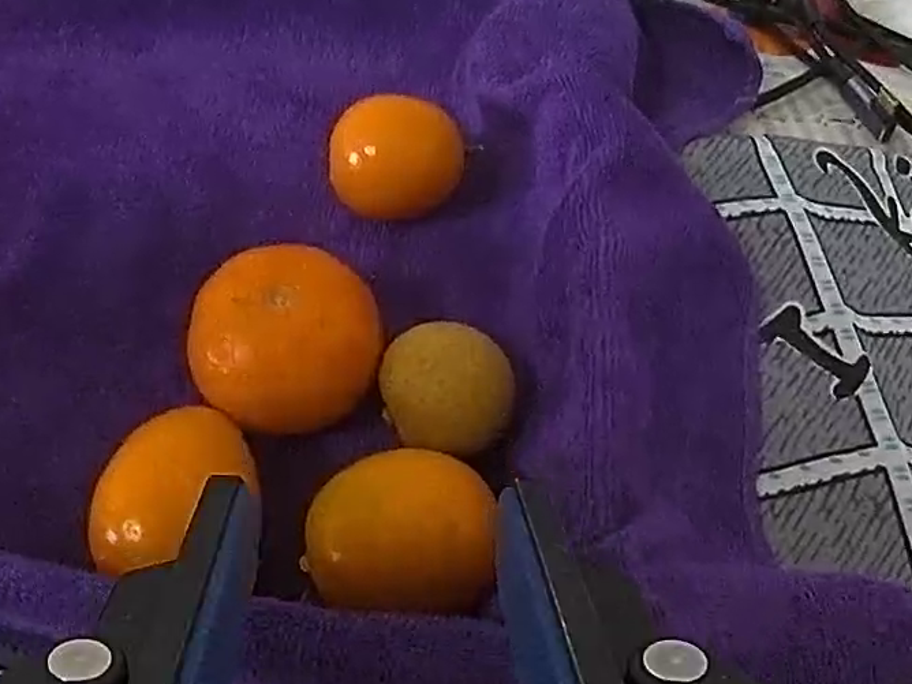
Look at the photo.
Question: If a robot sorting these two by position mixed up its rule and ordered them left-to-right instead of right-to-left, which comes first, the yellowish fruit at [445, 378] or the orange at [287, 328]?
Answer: the orange

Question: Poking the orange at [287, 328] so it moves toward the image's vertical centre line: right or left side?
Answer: left

